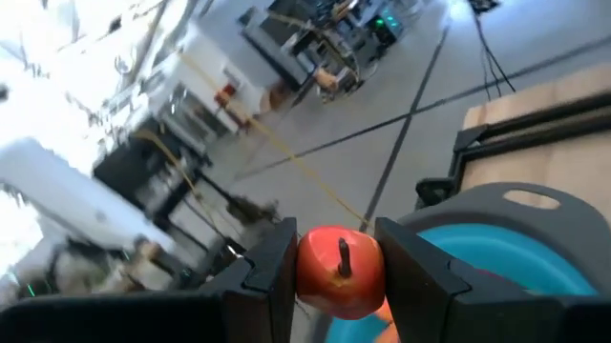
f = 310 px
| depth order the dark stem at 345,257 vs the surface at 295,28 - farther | The surface at 295,28 |
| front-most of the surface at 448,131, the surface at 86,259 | The surface at 448,131 |
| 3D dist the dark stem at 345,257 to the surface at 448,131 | 7.8ft |
